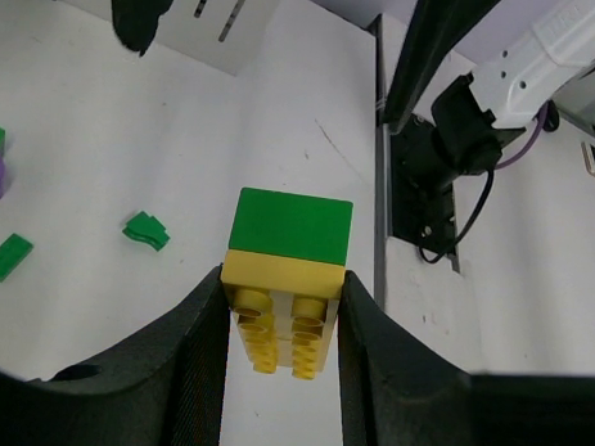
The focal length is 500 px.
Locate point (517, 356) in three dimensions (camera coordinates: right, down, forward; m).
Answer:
(0.256, 0.156, 0.580)

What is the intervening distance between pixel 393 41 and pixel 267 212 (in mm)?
664

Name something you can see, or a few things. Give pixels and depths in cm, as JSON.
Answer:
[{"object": "green brick", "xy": [291, 224], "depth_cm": 13.6}, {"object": "yellow brick", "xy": [284, 307], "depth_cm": 13.5}]

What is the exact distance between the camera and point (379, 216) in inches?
22.13

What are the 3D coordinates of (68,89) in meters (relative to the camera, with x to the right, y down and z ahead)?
(-0.202, -0.118, 0.443)

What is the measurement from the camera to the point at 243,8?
1.563 feet

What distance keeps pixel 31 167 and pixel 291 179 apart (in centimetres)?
23.9

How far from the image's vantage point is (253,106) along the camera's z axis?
1.785ft

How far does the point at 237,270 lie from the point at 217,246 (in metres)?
0.321

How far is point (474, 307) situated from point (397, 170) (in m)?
0.183

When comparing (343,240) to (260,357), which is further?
(260,357)

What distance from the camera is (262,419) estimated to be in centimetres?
39.5

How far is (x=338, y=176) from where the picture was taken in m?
0.559

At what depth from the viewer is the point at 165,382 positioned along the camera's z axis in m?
0.076

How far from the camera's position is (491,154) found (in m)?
0.502

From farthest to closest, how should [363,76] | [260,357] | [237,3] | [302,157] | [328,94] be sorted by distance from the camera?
[363,76]
[328,94]
[302,157]
[237,3]
[260,357]

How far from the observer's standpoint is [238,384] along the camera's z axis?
0.397 meters

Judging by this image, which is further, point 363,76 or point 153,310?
point 363,76
